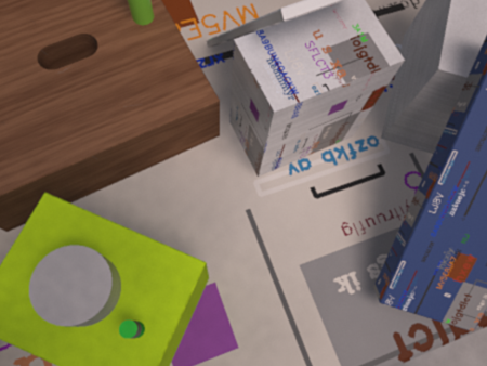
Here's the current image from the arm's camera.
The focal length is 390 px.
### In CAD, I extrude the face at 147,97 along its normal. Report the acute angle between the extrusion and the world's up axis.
0 deg.

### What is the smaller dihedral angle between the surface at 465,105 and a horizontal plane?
90 deg.

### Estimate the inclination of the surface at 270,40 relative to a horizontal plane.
0 deg.

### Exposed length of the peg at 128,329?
1.4 cm.

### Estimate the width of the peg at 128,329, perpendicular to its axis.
0.6 cm.

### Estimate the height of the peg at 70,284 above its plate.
1.3 cm.

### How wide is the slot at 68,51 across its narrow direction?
1.4 cm.

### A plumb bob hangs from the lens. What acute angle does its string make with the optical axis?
22 deg.

